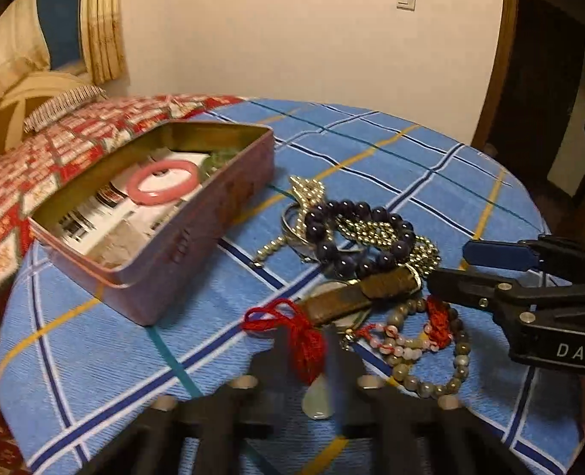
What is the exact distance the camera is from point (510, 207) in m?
0.223

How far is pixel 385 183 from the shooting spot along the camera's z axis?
0.249 meters

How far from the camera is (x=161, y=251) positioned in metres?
0.125

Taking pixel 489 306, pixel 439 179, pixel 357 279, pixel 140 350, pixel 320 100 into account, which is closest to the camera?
pixel 489 306

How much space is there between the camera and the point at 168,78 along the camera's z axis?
6.112 feet

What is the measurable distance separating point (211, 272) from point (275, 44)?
157.5 centimetres

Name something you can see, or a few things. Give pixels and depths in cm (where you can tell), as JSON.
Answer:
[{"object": "pale pendant", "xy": [318, 401], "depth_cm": 10.1}, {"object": "open pink tin", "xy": [199, 243], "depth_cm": 16.1}, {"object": "grey bead bracelet", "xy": [429, 386]}, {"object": "brown strap", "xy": [357, 294], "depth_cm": 13.8}, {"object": "pink bangle", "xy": [162, 181]}, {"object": "dark purple bead bracelet", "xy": [344, 217]}]

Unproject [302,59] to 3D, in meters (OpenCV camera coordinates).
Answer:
(0.043, -0.996, 1.213)

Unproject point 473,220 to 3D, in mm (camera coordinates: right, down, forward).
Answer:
(175, -22, 211)

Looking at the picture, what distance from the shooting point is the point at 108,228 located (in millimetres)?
186

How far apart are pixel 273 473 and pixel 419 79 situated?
135.1 cm

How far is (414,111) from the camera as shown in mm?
1066

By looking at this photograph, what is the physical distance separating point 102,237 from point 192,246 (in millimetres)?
102

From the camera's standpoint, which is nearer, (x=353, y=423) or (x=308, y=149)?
(x=353, y=423)

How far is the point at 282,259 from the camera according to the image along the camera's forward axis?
174 millimetres

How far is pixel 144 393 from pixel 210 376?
3.8 centimetres

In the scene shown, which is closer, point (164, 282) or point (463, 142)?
point (164, 282)

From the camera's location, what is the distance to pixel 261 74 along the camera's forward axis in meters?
1.411
